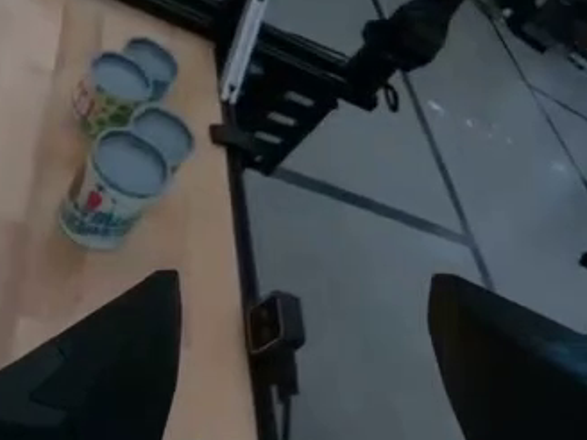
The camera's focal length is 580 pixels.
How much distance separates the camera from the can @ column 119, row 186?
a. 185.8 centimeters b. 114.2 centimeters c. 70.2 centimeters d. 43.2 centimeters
d.
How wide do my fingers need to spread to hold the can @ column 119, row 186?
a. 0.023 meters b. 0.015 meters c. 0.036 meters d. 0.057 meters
d.
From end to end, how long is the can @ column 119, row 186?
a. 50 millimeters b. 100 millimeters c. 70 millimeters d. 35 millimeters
b.
